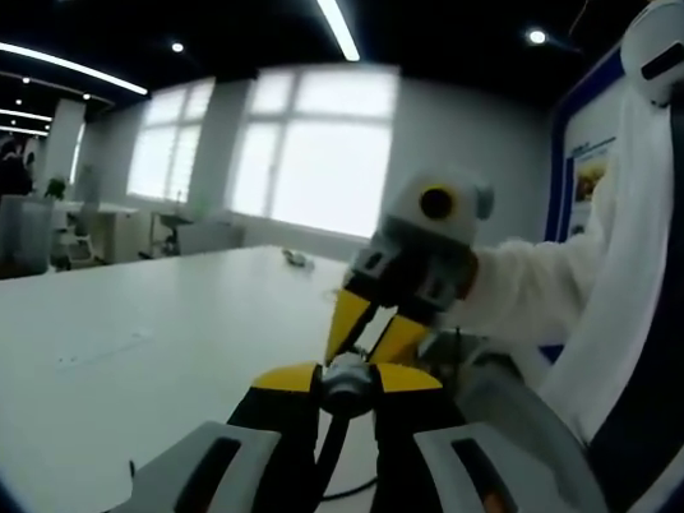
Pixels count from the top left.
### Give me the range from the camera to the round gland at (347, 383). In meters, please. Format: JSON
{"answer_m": 0.09}

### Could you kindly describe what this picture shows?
Two grippers with yellow-tipped fingers meet at a small round grey part above a white table, in an office-like room with bright windows.

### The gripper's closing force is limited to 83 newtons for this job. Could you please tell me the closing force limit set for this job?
83 newtons

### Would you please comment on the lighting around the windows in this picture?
The windows are very bright and overexposed, while the ceiling is dark.

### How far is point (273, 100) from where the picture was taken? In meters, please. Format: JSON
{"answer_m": 2.53}

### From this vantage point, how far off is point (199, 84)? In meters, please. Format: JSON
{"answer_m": 2.71}

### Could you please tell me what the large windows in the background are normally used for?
Windows are normally used to let daylight into a room.

